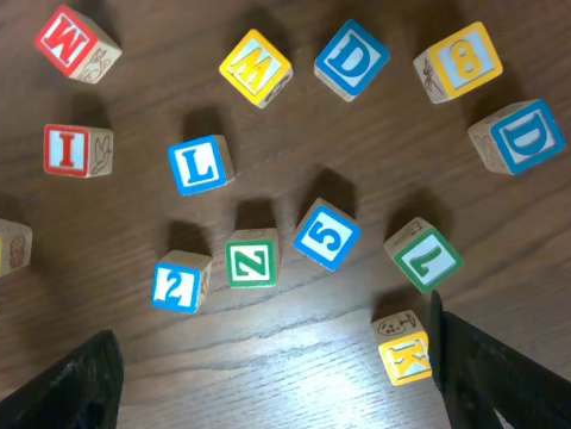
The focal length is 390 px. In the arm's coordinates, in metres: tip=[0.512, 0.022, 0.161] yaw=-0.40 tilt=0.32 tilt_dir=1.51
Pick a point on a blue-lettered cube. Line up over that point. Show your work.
Blue-lettered cube: at (328, 232)
Where the gripper would land: (291, 242)
Gap right in the picture ≈ 0.021 m
Gap up in the picture ≈ 0.006 m
Picture right, in the arm's axes = (cos(yaw), sin(yaw)) = (cos(-0.40), sin(-0.40)) = (0.921, -0.389)
Picture up, in the arm's axes = (-sin(yaw), cos(yaw)) = (0.389, 0.921)
Move = gap right × picture right + gap up × picture up = 0.021 × (0.921, -0.389) + 0.006 × (0.389, 0.921) = (0.022, -0.003) m
Goal = tip + move = (0.512, 0.022) + (0.022, -0.003) = (0.534, 0.019) m
Length of the move = √(0.022² + (-0.003)²) = 0.022 m
Lined up already (within 0.02 m)? 0.022 ≥ 0.02, so no
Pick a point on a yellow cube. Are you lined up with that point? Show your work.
Yellow cube: at (257, 69)
Where the gripper would land: (291, 242)
Gap right in the picture ≈ -0.019 m
Gap up in the picture ≈ 0.097 m
Picture right, in the arm's axes = (cos(yaw), sin(yaw)) = (cos(-0.40), sin(-0.40)) = (0.921, -0.389)
Picture up, in the arm's axes = (-sin(yaw), cos(yaw)) = (0.389, 0.921)
Move = gap right × picture right + gap up × picture up = -0.019 × (0.921, -0.389) + 0.097 × (0.389, 0.921) = (0.020, 0.097) m
Goal = tip + move = (0.512, 0.022) + (0.020, 0.097) = (0.532, 0.119) m
Length of the move = √(0.020² + 0.097²) = 0.099 m
Lined up (within 0.02 m)? 0.099 ≥ 0.02, so no
